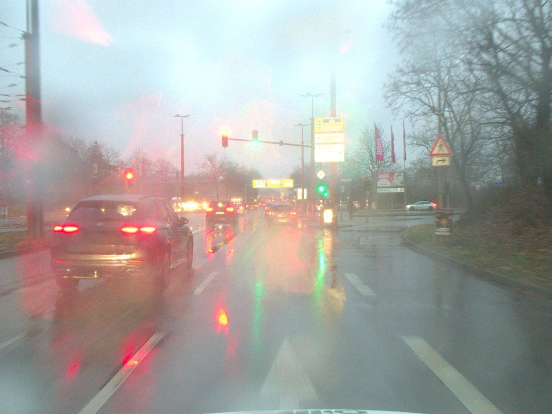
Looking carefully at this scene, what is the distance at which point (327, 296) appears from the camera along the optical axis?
38.0 m

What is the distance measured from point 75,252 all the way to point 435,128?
47.0ft

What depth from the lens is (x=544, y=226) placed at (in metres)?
17.3

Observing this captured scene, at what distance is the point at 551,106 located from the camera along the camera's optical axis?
17.9 m

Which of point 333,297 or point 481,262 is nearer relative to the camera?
point 481,262

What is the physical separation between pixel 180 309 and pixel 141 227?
1381 millimetres

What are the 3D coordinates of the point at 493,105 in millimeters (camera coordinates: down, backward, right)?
(-3495, -19896, 7883)

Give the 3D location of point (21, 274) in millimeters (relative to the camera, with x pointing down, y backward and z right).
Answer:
(954, -8470, -3804)

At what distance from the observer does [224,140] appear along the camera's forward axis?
125 ft

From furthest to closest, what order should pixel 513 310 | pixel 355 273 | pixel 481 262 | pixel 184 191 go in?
pixel 184 191
pixel 355 273
pixel 481 262
pixel 513 310

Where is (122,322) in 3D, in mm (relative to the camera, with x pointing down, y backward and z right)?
(1650, -8460, -2295)

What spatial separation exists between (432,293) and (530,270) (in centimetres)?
808

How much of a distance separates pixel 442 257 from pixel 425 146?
522cm

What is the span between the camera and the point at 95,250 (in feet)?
28.2

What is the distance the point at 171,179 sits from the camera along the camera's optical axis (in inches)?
2812

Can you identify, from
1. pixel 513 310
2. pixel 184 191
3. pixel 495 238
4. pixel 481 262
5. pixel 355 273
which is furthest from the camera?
pixel 184 191

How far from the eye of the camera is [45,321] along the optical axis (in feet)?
27.6

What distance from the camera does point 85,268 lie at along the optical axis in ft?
28.0

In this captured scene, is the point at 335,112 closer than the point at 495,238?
No

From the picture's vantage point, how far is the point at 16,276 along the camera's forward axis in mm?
8459

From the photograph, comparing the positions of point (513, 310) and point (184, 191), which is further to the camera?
point (184, 191)

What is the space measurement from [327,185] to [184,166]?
3687 centimetres

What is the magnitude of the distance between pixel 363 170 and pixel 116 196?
99.4 feet
